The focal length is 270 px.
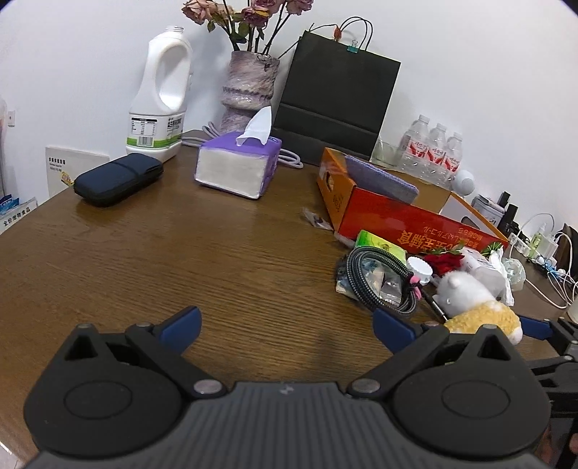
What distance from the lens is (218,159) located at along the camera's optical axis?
34.9 cm

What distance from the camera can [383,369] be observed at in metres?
0.07

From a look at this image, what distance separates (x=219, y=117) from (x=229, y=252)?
0.61m

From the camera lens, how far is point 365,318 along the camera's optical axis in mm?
230

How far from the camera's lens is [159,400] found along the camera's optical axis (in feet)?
0.16

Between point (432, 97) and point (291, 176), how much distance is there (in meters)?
0.52

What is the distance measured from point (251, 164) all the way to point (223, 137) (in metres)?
0.07

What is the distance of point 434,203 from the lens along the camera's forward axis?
1.828 ft

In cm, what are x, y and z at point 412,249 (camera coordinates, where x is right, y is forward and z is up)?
(17.4, 35.3, -1.0)

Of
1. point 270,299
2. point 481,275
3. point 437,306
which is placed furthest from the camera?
point 481,275

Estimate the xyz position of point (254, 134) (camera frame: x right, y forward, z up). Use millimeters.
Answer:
(-48, 355, 151)

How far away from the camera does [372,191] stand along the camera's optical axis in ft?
1.07

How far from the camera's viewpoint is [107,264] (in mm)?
199

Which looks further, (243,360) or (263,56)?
(263,56)

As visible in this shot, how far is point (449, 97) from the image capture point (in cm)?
61.8

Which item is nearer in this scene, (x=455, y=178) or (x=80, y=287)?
(x=80, y=287)

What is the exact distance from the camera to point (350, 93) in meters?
0.56

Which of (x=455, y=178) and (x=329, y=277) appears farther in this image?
(x=455, y=178)

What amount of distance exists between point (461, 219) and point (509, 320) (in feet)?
1.25

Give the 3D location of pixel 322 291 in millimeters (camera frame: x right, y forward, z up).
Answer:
(31, 248, -46)

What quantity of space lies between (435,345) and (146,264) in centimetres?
22.4

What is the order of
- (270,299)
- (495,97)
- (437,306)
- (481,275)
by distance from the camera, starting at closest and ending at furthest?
(270,299)
(437,306)
(481,275)
(495,97)
